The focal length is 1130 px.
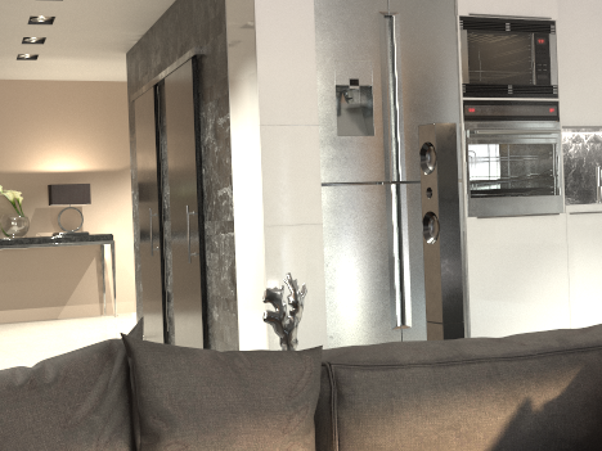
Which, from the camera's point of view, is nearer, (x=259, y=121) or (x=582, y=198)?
(x=259, y=121)

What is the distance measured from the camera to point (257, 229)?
5.80 meters

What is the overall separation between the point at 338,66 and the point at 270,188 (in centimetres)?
75

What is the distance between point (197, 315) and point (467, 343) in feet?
15.1

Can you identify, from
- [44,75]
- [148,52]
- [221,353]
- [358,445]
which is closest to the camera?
[221,353]

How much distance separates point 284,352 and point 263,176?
3.26 m

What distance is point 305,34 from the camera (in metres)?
5.80

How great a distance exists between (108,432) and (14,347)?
7386 mm

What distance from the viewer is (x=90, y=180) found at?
39.7 feet

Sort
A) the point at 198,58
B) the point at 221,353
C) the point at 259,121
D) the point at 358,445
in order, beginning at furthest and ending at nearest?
1. the point at 198,58
2. the point at 259,121
3. the point at 358,445
4. the point at 221,353

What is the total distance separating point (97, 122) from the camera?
12142 millimetres

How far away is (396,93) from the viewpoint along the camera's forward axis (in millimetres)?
6023

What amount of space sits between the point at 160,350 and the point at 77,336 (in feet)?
26.2

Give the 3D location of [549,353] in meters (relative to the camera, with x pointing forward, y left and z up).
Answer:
(2.74, -0.61, -0.31)

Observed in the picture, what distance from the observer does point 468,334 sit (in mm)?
6234

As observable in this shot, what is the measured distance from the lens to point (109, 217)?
40.0 feet

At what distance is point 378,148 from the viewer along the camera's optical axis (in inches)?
235

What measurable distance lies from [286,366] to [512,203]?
4.12 m

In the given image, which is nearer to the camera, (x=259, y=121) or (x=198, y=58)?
(x=259, y=121)

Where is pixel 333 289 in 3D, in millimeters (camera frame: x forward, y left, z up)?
(5875, -171, -333)

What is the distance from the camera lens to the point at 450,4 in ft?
20.3

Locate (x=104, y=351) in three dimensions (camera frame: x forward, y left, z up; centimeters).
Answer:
(235, 40, -26)

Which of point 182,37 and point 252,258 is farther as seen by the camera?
point 182,37
